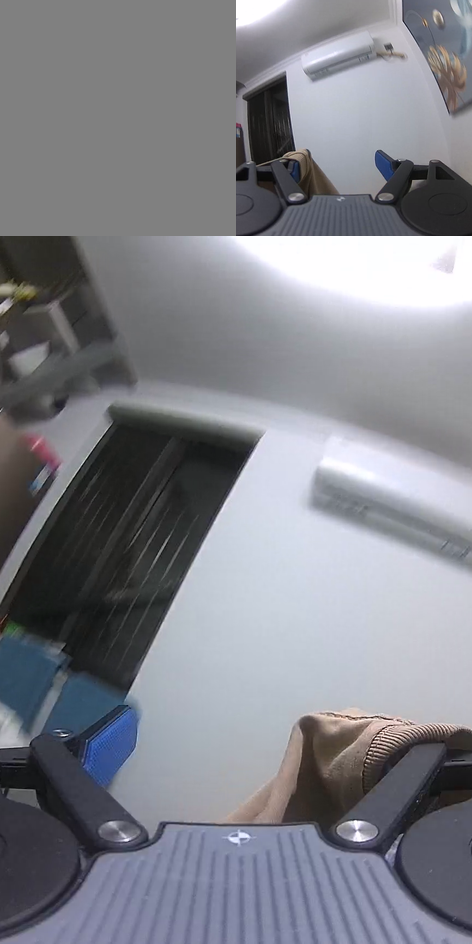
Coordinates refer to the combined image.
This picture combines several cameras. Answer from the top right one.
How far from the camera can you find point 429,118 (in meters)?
1.361

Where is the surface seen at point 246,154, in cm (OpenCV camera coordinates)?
(-159.6, 55.5, 182.8)

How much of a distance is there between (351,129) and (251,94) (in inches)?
68.63

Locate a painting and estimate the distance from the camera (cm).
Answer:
[450,50], 73.3 cm

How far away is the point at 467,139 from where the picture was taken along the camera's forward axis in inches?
33.46

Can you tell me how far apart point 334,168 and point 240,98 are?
196.1cm

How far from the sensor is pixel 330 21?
1.418m

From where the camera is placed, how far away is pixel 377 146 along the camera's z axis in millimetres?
1428

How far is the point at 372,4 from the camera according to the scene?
1293mm

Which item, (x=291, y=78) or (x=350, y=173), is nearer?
(x=350, y=173)

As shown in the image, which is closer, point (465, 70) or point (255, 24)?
point (465, 70)

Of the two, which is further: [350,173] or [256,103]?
[256,103]

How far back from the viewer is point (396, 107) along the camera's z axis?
4.768ft

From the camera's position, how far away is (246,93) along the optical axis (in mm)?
2003

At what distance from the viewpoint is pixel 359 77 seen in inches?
62.72

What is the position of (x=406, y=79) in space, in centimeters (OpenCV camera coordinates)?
(54.3, -39.2, 147.4)

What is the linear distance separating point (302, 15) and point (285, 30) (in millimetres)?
273

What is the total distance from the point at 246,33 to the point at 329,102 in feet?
3.963
